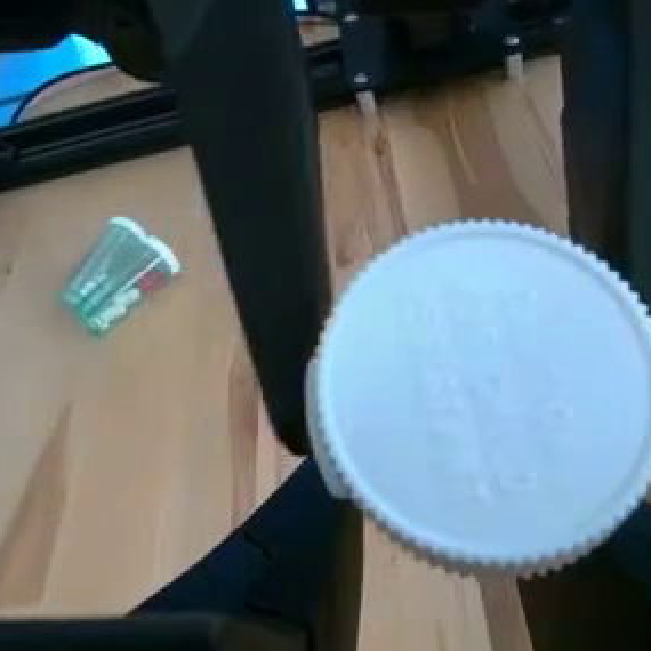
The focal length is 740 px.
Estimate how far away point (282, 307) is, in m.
0.09
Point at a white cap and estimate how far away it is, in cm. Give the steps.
Pixel: (494, 380)
Edge pixels: (398, 537), (587, 254)
Apparent size = sqrt((587 - 398)^2 + (537 - 254)^2) = 340 px
Actual size ≈ 3.2 cm
Distance = focal length * actual size / apparent size = 740 * 3.2 / 340 = 7.0 cm
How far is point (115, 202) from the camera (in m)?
0.52
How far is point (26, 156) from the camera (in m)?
0.56
